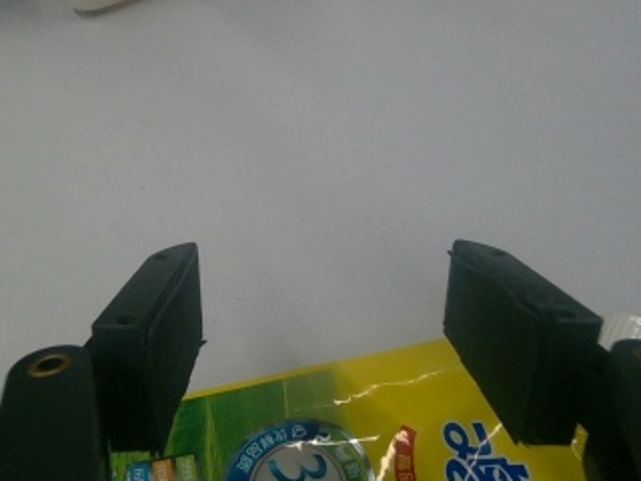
Query: What's the distance from my viewpoint to point x=167, y=457?
Result: 0.122 m
Query: I'd like to know the distance between point x=293, y=39 and the white cap at x=629, y=325.
Result: 0.240 m
Query: How far back from the lens is the white cap at x=629, y=325?
Result: 0.171 m
Query: Can you tell me whether the pouch at x=345, y=429 or point x=153, y=335 is closer to the camera?
Result: point x=153, y=335
Query: Is it point x=293, y=39 or point x=259, y=127 that's closer to the camera?
Result: point x=259, y=127
Query: Out of point x=409, y=427 and point x=483, y=199, which is closer in?
Result: point x=409, y=427
Query: depth from camera for point x=165, y=399
Result: 0.073 m
